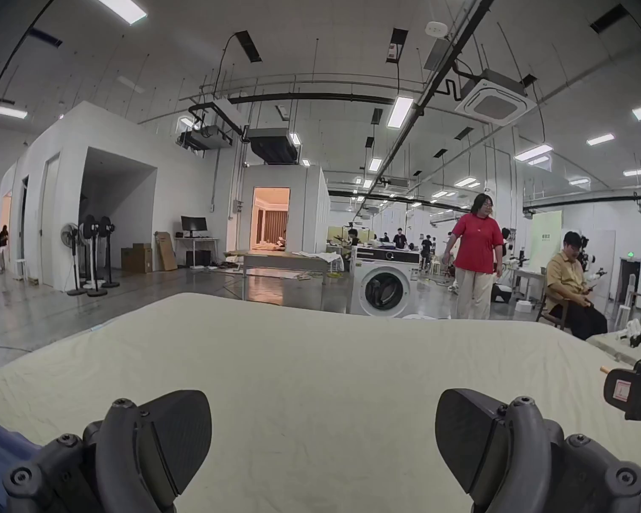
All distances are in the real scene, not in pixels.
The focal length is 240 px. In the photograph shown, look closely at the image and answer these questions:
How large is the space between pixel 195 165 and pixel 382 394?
701.9 cm

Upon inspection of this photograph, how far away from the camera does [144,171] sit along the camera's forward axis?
436.9cm

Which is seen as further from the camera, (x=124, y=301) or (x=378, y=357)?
(x=124, y=301)

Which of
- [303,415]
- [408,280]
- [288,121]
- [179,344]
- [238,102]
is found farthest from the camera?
[288,121]

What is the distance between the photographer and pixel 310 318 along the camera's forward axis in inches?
35.66

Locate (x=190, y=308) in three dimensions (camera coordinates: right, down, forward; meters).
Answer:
(-0.527, 0.200, 0.865)

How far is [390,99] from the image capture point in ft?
13.076

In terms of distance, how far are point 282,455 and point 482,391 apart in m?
0.468

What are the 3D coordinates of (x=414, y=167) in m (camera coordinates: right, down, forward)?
(3.612, -3.506, 8.545)

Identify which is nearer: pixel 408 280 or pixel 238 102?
pixel 408 280

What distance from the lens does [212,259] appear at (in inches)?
248.62

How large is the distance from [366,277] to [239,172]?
5.992 meters

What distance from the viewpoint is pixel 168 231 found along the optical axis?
5012mm

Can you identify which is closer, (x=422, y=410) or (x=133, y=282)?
(x=422, y=410)

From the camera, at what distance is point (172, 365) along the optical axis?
1.470 ft

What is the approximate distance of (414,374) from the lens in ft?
1.696

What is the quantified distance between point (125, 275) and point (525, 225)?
10663mm

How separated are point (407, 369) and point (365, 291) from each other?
61.66 inches

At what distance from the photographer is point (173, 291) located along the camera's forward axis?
319.6 cm

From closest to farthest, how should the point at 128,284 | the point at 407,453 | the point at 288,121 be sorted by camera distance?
1. the point at 407,453
2. the point at 128,284
3. the point at 288,121

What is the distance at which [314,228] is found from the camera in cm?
706.5

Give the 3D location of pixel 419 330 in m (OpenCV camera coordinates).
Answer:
(0.378, 0.278, 0.834)

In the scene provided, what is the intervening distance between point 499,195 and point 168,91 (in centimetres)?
1037.3
